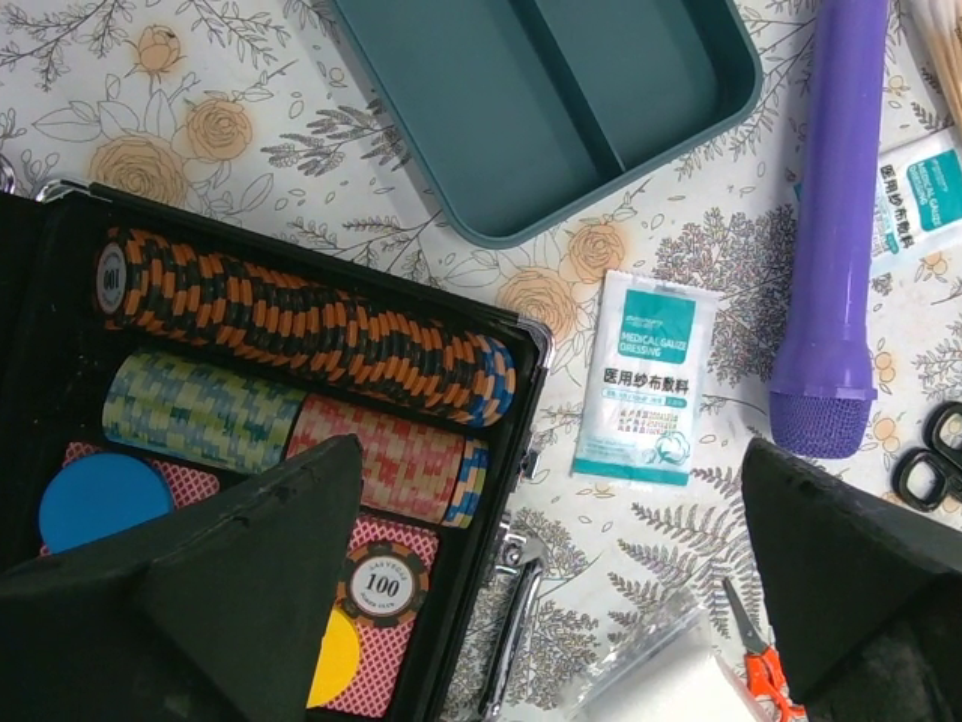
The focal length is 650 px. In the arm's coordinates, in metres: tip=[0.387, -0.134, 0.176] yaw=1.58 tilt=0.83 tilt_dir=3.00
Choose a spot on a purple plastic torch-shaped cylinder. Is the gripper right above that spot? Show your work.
Purple plastic torch-shaped cylinder: at (824, 391)
Where the gripper would land: (501, 397)
Gap right in the picture ≈ 0.142 m
Gap up in the picture ≈ 0.002 m
Picture right, in the arm's axes = (cos(yaw), sin(yaw)) = (cos(1.58), sin(1.58)) = (-0.009, 1.000)
Picture up, in the arm's axes = (-sin(yaw), cos(yaw)) = (-1.000, -0.009)
Move = gap right × picture right + gap up × picture up = 0.142 × (-0.009, 1.000) + 0.002 × (-1.000, -0.009) = (-0.003, 0.142) m
Target = tip + move = (0.387, -0.134) + (-0.003, 0.142) = (0.384, 0.008) m
Length of the move = √((-0.003)² + 0.142²) = 0.142 m
Lined up (within 0.02 m)? 0.142 ≥ 0.02, so no
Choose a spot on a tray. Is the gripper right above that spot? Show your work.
Tray: at (549, 94)
Where the gripper would land: (501, 397)
Gap right in the picture ≈ 0.024 m
Gap up in the picture ≈ 0.138 m
Picture right, in the arm's axes = (cos(yaw), sin(yaw)) = (cos(1.58), sin(1.58)) = (-0.009, 1.000)
Picture up, in the arm's axes = (-sin(yaw), cos(yaw)) = (-1.000, -0.009)
Move = gap right × picture right + gap up × picture up = 0.024 × (-0.009, 1.000) + 0.138 × (-1.000, -0.009) = (-0.138, 0.023) m
Target = tip + move = (0.387, -0.134) + (-0.138, 0.023) = (0.249, -0.111) m
Length of the move = √((-0.138)² + 0.023²) = 0.140 m
Lined up (within 0.02 m)? 0.140 ≥ 0.02, so no
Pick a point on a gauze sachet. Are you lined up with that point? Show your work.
Gauze sachet: at (656, 322)
Where the gripper would land: (501, 397)
Gap right in the picture ≈ 0.077 m
Gap up in the picture ≈ 0.032 m
Picture right, in the arm's axes = (cos(yaw), sin(yaw)) = (cos(1.58), sin(1.58)) = (-0.009, 1.000)
Picture up, in the arm's axes = (-sin(yaw), cos(yaw)) = (-1.000, -0.009)
Move = gap right × picture right + gap up × picture up = 0.077 × (-0.009, 1.000) + 0.032 × (-1.000, -0.009) = (-0.033, 0.077) m
Target = tip + move = (0.387, -0.134) + (-0.033, 0.077) = (0.354, -0.057) m
Length of the move = √((-0.033)² + 0.077²) = 0.084 m
Lined up (within 0.02 m)? 0.084 ≥ 0.02, so no
